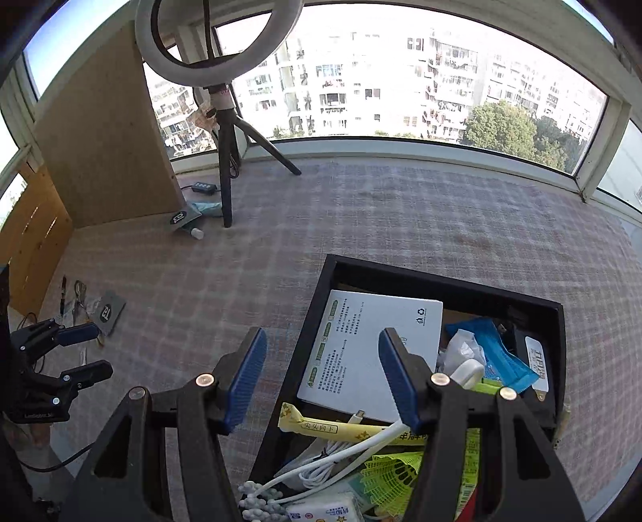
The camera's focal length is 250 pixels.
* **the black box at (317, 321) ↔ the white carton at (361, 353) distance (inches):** 2.2
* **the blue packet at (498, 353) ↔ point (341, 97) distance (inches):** 18.3
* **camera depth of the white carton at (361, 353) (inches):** 8.5
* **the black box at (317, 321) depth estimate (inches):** 9.5
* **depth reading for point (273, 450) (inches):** 6.9
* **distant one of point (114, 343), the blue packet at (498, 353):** point (114, 343)
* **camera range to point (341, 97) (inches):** 14.8
